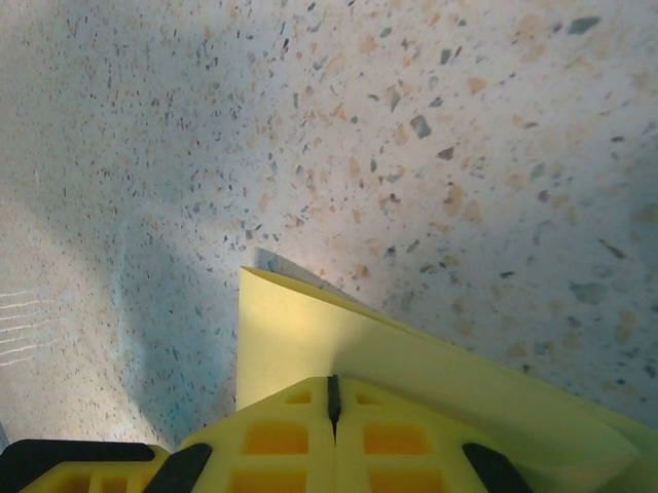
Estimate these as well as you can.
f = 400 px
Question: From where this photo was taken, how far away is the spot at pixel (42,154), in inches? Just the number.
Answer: 10

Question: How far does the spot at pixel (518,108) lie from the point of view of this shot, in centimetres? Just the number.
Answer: 6

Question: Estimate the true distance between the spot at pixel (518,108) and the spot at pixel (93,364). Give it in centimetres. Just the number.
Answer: 24

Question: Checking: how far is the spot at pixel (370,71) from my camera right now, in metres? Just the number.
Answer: 0.08

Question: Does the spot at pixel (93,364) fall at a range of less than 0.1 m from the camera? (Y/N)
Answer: N.

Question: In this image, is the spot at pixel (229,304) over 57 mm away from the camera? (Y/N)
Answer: Y.

